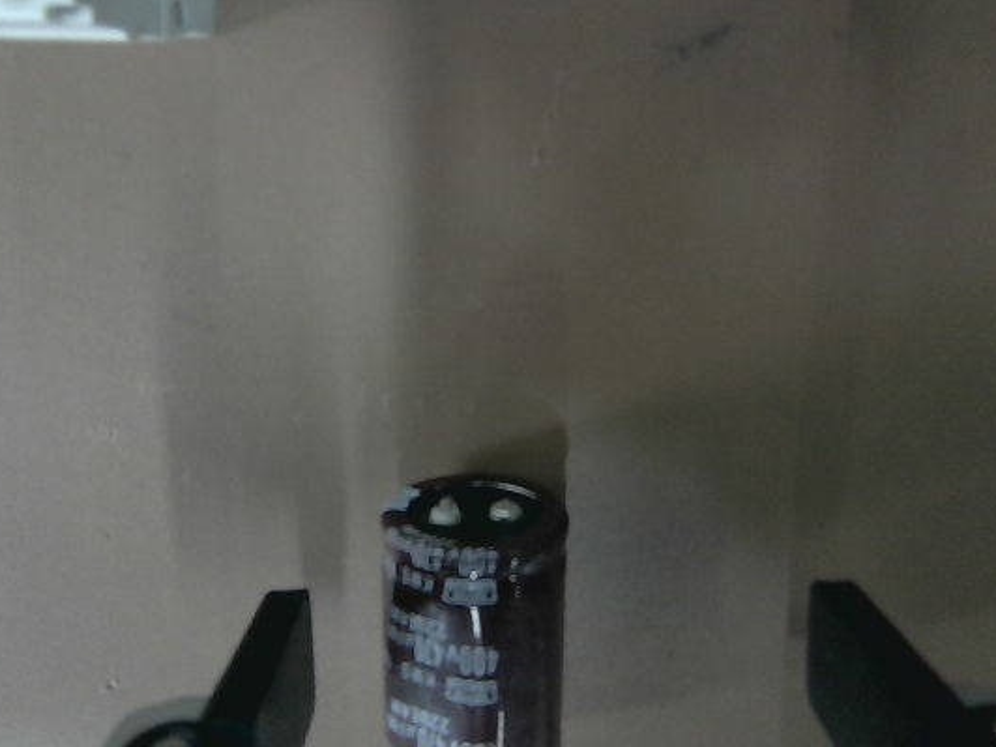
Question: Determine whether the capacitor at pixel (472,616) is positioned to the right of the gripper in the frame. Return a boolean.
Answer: False

